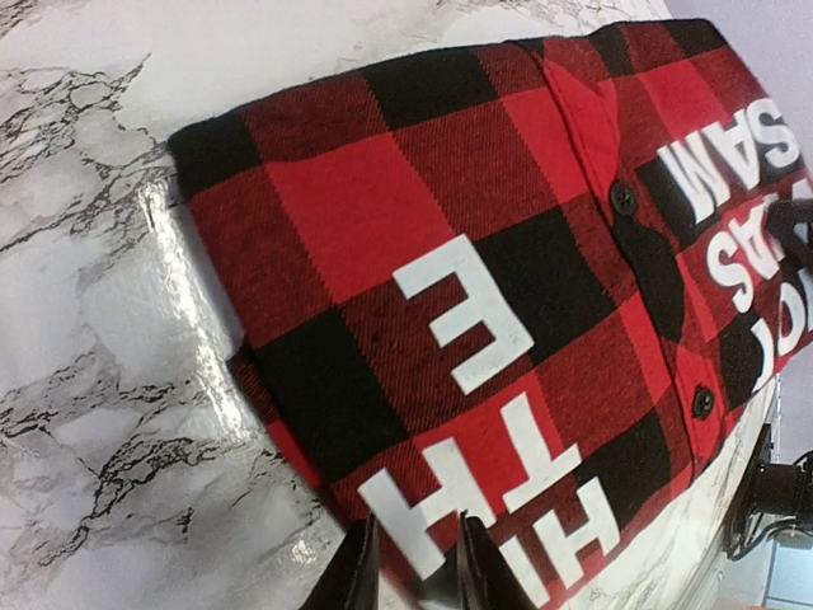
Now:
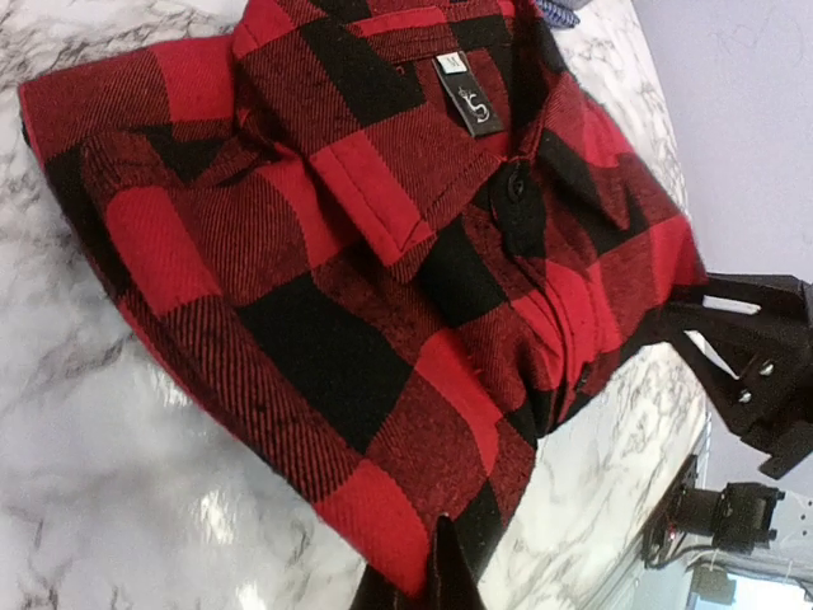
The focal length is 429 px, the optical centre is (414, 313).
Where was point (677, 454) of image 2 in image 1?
[752, 432]
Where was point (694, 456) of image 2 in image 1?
[767, 425]
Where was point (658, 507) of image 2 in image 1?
[737, 495]
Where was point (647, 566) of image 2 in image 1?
[729, 557]
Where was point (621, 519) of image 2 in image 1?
[701, 522]
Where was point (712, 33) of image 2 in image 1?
out of view
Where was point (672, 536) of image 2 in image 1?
[753, 519]
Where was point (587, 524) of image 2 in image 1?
[666, 544]
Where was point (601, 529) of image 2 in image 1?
[681, 542]
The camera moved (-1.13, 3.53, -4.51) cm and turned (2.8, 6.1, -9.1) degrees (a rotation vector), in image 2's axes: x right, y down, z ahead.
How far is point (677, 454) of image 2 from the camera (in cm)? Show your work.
Same point in image 1: (752, 432)
Lens distortion: too large to triangulate
Depth ≈ 45.0 cm
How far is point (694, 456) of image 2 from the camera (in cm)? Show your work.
Same point in image 1: (767, 425)
Lens distortion: too large to triangulate
Depth ≈ 50.1 cm
